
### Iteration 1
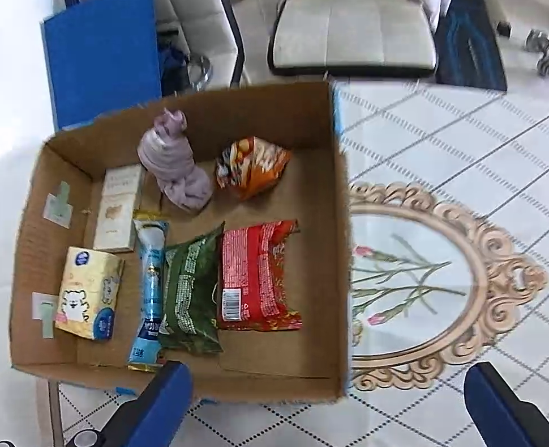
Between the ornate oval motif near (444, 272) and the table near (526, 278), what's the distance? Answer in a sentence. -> It comes to 9.7 centimeters.
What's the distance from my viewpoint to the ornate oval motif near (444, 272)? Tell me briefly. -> Roughly 31.2 centimeters.

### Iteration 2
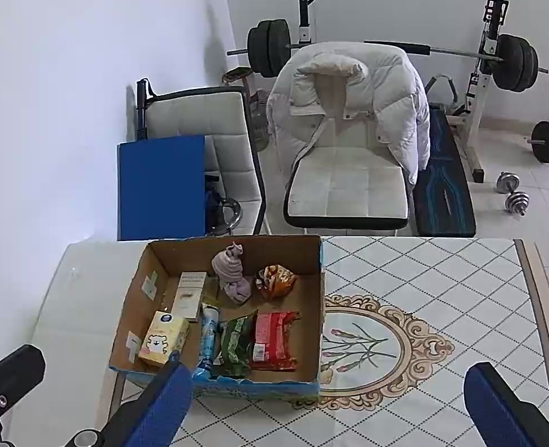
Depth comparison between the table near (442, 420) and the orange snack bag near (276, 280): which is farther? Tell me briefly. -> Probably the orange snack bag.
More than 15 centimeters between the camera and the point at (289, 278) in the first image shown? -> yes
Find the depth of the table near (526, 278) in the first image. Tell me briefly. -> Estimated at 29.0 centimeters.
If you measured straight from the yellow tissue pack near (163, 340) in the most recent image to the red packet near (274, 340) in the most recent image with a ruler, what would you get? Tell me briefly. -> Around 19.2 centimeters.
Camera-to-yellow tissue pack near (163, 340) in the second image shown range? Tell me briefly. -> Approximately 55.3 centimeters.
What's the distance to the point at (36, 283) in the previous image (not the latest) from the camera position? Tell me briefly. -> Maybe 32.2 centimeters.
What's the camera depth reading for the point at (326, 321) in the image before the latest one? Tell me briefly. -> Around 31.2 centimeters.
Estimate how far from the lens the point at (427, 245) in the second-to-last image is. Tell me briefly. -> Roughly 32.4 centimeters from the viewpoint.
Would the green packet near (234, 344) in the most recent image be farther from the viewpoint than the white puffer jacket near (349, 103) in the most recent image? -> no
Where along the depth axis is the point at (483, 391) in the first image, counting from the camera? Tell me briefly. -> Roughly 8.4 centimeters from the viewpoint.
